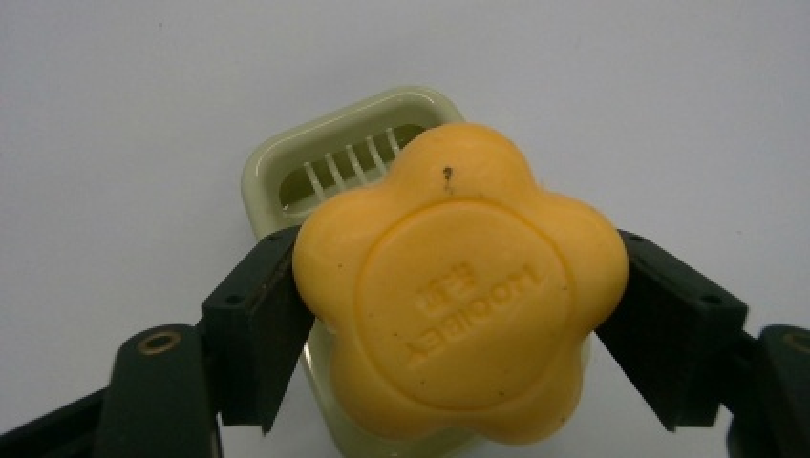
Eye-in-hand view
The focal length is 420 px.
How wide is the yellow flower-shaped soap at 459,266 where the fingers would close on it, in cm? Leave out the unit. 5.6
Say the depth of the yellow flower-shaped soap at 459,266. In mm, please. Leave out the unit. 67
